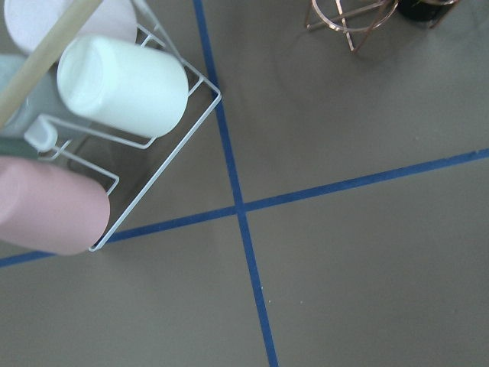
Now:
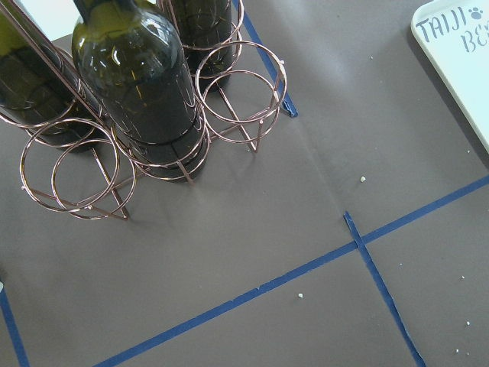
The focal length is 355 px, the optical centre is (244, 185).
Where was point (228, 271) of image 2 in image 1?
[450, 127]
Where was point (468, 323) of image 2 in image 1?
out of view
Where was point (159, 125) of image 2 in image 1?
out of view
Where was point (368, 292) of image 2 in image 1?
out of view
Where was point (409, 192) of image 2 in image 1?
out of view
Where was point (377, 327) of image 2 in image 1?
out of view
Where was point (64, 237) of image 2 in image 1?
[284, 59]
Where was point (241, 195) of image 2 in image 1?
[479, 50]
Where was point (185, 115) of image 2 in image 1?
out of view
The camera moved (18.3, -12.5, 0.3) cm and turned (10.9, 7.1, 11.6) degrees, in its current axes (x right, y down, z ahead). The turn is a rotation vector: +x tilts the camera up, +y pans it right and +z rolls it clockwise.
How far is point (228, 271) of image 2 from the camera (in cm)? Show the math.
Same point in image 1: (450, 127)
Lens distortion: small
Without the rotation = (450, 127) rotated by (-10.9, -7.1, -11.6) degrees = (384, 163)
Shift in x = 384 − 228 = 156 px
Pixels from centre = 384 − 244 = 140 px
Depth = (focal length × move right − pixels from centre × move ahead) ÷ shift = (355 × 18.3 − 140 × 0.3) ÷ 156 = (6496.5 − 42) ÷ 156 = 6454.5 ÷ 156 = 41.4 cm
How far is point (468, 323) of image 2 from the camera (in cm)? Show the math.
Same point in image 1: out of view, so can't triangulate
Depth by eye ≈ 41.6 cm
